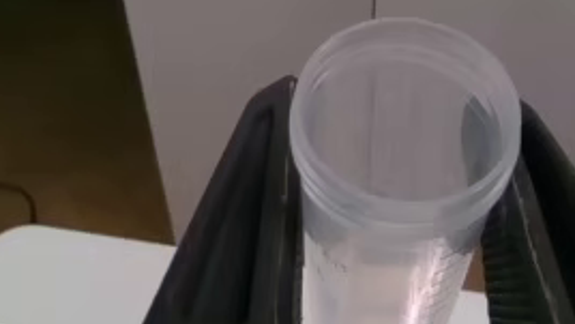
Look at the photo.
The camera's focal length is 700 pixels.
What's the spatial distance between the point at 548,5 and the point at 76,20 in meters? Tell me briefly.
Straight line: 1.56 metres.
What's the spatial distance between the point at 134,252 and the point at 554,11 in meters? Tell me briefly.
Straight line: 0.84 metres.
What's the spatial distance between the point at 194,157 and the point at 217,125 in meters? Tell me briefly.
Straight line: 0.08 metres.
What depth would a depth sensor at the camera report for the point at 76,20 in meters? Answer in a sentence.
I'd estimate 2.18 metres.
What is the depth value of the point at 194,157 in meters? Tell me briefly.
Estimated at 1.24 metres.
what is distance of the point at 22,108 to the camera
Use meters. Tell me briefly.
Around 1.87 metres.
Distance of the point at 134,252 from the lens in meters? Tell me briefly.
About 0.48 metres.
